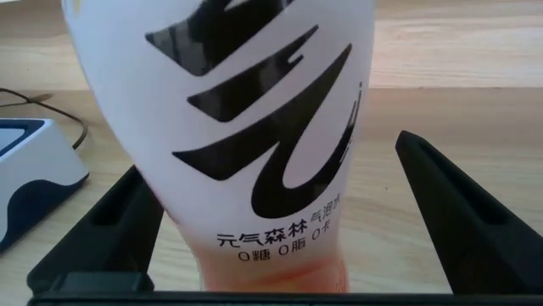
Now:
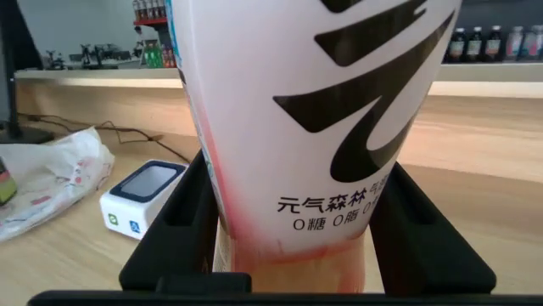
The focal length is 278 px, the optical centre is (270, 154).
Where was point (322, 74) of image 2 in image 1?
moved
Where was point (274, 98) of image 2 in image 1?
moved
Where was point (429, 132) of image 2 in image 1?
[424, 38]
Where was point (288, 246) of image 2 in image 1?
moved
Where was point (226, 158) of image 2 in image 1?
moved
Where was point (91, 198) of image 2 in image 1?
out of view
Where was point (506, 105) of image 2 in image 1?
out of view
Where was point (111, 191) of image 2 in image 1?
out of view
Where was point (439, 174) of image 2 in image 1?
[437, 98]
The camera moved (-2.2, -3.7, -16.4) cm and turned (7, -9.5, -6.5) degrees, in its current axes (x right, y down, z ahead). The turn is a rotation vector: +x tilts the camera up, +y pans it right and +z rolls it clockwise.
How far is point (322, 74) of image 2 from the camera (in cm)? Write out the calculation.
Match in image 1: it moved, so can't triangulate
Depth ≈ 5.1 cm
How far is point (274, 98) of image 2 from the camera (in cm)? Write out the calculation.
Match in image 1: it moved, so can't triangulate
Depth ≈ 5.4 cm
